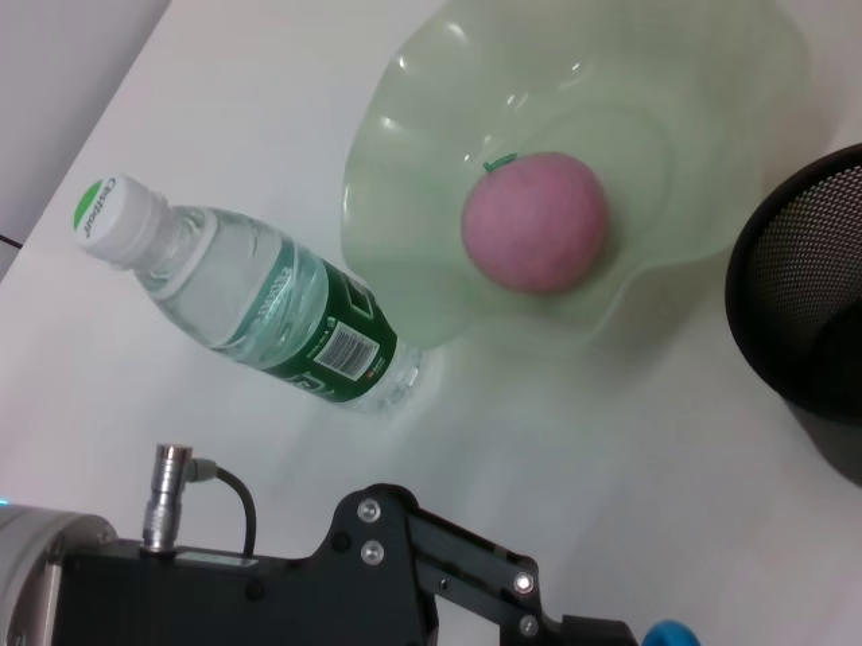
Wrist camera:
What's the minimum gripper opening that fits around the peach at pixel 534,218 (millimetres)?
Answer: Roughly 65 millimetres.
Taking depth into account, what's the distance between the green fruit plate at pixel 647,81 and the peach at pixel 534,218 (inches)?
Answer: About 4.3 inches apart.
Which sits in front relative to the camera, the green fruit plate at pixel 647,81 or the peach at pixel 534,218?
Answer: The closer one is the peach.
